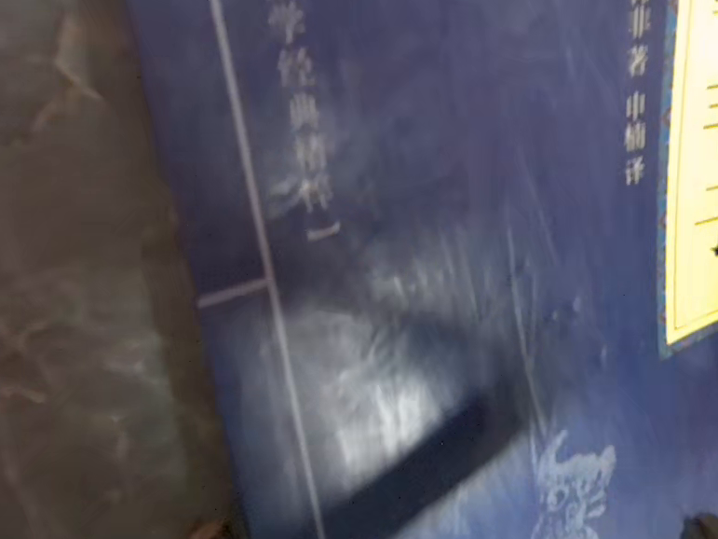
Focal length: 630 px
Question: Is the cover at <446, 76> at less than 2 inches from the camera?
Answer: No.

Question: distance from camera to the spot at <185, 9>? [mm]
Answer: 78 millimetres.

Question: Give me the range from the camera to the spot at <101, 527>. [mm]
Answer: 98 millimetres.

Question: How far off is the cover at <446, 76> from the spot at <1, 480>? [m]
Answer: 0.076 metres.

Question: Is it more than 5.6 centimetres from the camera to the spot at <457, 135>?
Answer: Yes.

